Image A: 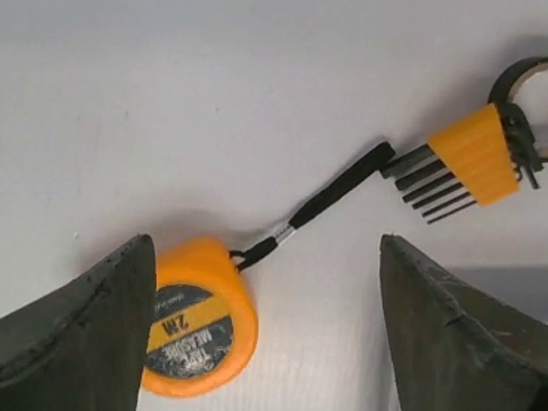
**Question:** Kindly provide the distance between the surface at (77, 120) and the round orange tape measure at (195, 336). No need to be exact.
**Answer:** ~0.10 m

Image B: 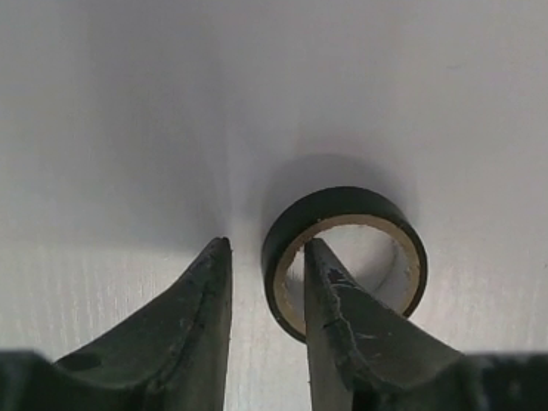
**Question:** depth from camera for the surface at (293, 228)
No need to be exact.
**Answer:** ~0.14 m

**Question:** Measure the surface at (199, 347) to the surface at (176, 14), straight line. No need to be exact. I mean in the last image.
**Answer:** ~0.08 m

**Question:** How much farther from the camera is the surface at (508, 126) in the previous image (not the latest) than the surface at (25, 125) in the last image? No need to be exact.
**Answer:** 0.09 m

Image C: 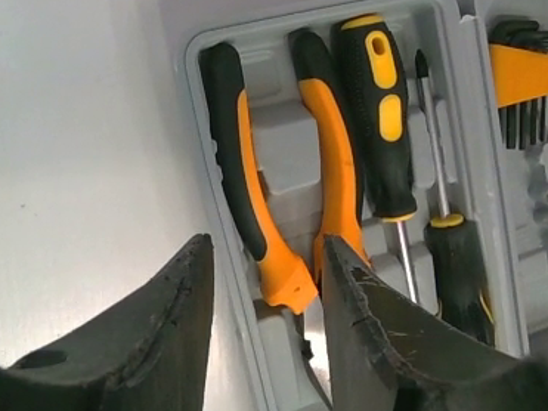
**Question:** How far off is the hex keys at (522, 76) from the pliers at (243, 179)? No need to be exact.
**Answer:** ~0.14 m

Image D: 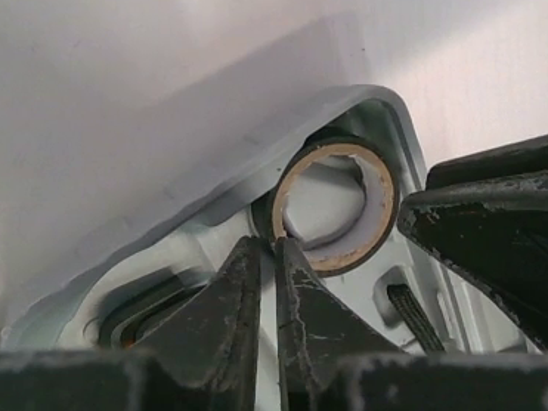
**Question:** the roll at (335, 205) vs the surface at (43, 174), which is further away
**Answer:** The roll at (335, 205)

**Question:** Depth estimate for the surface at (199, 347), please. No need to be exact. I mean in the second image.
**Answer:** ~0.08 m

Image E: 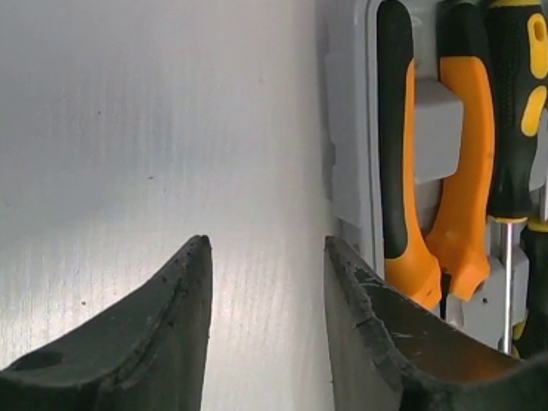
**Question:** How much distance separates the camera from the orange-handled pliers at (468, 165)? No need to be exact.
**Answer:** ~0.21 m

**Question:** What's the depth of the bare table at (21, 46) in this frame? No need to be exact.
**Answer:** ~0.14 m

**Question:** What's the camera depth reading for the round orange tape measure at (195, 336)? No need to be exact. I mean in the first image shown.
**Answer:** ~0.23 m

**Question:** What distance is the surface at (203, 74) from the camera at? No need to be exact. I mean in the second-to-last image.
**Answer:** ~0.15 m

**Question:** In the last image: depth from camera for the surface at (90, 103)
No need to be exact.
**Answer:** ~0.15 m

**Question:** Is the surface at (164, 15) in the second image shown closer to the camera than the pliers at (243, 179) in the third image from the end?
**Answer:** Yep

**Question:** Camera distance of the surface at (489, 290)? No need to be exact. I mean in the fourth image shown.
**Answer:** ~0.14 m

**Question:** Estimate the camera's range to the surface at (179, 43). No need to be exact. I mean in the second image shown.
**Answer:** ~0.13 m

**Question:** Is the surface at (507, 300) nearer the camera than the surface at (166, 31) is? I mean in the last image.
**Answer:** Nope

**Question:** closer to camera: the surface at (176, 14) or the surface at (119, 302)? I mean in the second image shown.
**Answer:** The surface at (176, 14)

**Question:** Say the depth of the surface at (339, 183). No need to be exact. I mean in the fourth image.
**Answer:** ~0.17 m

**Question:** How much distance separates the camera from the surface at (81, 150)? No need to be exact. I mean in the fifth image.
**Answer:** ~0.15 m

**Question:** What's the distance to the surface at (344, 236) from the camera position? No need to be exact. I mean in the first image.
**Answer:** ~0.24 m

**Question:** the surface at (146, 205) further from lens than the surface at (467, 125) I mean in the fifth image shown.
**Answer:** Nope

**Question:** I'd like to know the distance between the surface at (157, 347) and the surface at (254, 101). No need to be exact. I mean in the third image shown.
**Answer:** ~0.16 m

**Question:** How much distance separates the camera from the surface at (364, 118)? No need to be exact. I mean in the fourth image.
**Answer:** ~0.16 m

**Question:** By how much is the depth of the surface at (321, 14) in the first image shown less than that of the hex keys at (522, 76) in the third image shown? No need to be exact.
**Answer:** 0.04 m

